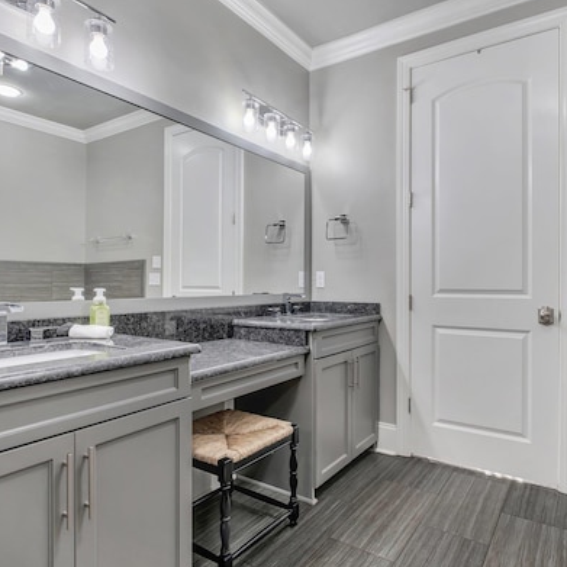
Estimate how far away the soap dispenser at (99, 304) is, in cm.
170.2
